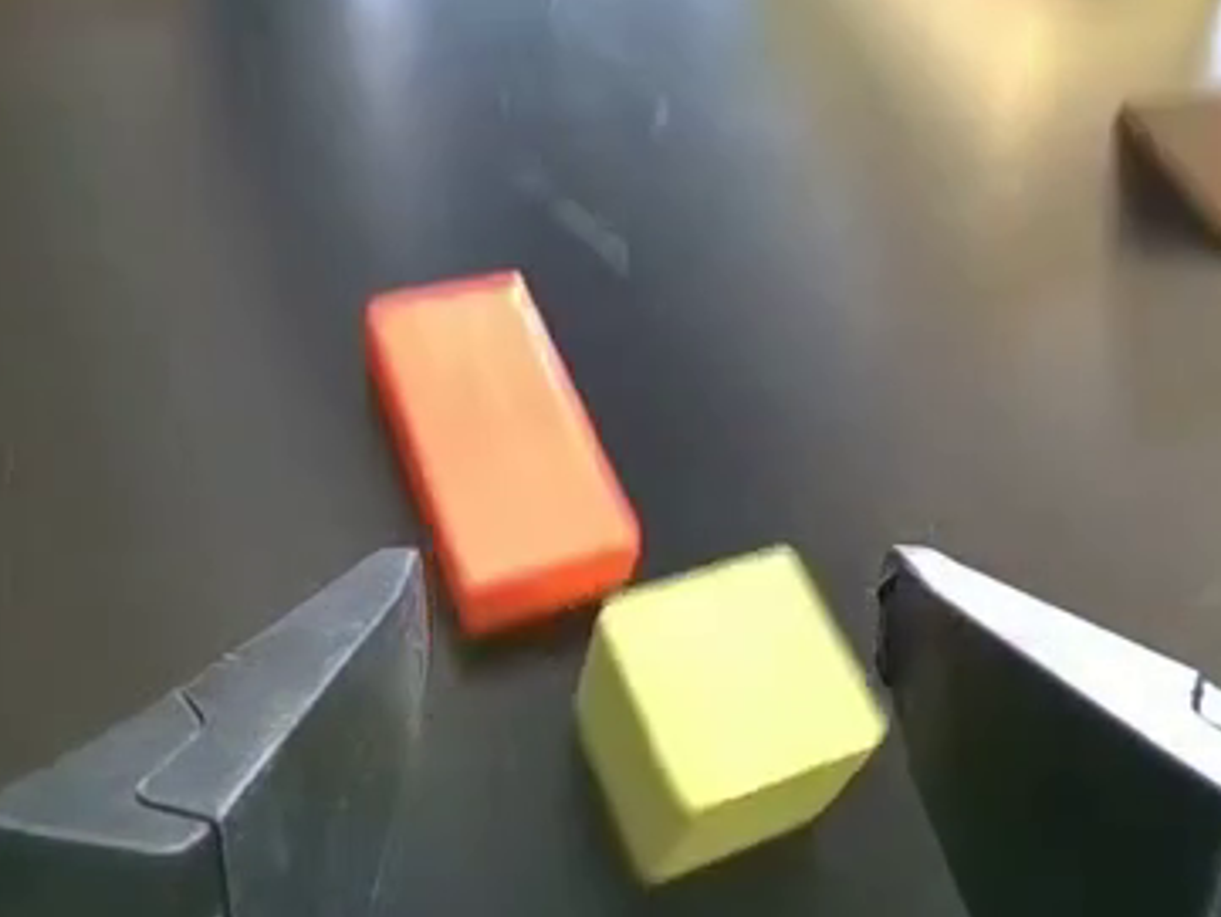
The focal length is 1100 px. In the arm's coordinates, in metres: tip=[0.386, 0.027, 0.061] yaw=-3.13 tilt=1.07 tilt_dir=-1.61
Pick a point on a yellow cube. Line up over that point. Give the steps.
Yellow cube: pixel (732, 722)
Going straight down, the gripper lands at: (606, 784)
Gap right in the image: about 0.015 m
Gap up in the image: about 0.003 m
Image right, in the arm's axes = (cos(yaw), sin(yaw)) = (cos(-3.13), sin(-3.13)) = (-1.000, -0.012)
Image up, in the arm's axes = (-sin(yaw), cos(yaw)) = (0.012, -1.000)
Move = gap right * image right + gap up * image up = 0.015 * (-1.000, -0.012) + 0.003 * (0.012, -1.000) = (-0.015, -0.003) m
New position = tip + move = (0.386, 0.027) + (-0.015, -0.003) = (0.371, 0.024) m
Length of the move = sqrt((-0.015)^2 + (-0.003)^2) = 0.015 m
Lined up before the move (within 0.02 m)? 0.015 < 0.02, so yes
